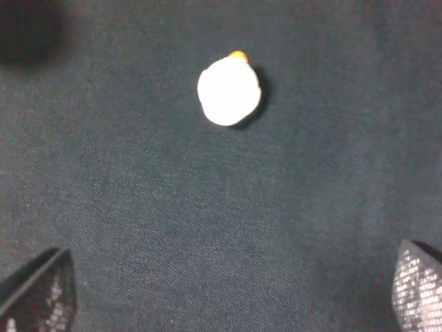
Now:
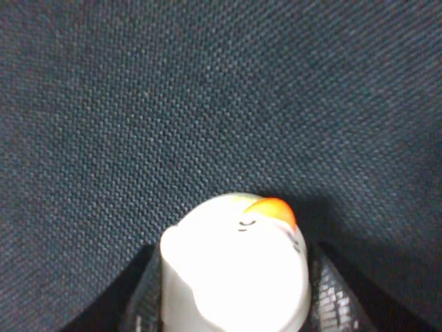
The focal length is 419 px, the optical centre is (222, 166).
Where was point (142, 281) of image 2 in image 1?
on the gripper
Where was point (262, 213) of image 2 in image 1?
[238, 58]
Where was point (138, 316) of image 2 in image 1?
on the gripper
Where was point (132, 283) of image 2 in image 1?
on the gripper
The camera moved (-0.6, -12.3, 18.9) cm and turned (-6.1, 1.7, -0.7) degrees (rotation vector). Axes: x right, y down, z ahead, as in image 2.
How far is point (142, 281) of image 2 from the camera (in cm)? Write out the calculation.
In image 1: it moves with the camera, so can't triangulate
Depth ≈ 9.6 cm
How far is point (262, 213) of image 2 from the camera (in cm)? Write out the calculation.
In image 1: (238, 58)
Lens distortion: small
Corrected for the turn = (238, 58) rotated by (6.1, -1.7, 0.7) degrees = (228, 9)
Shift in y = 9 - 213 = -204 px
Pixels from centre = 9 - 166 = -157 px
Depth = (focal length · move down - pixels from centre · move ahead) / shift = (419 · (-12.3) - (-157) · 18.9) / (-204) = (-5153.7 - (-2967.3)) / (-204) = -2186.4 / (-204) = 10.7 cm
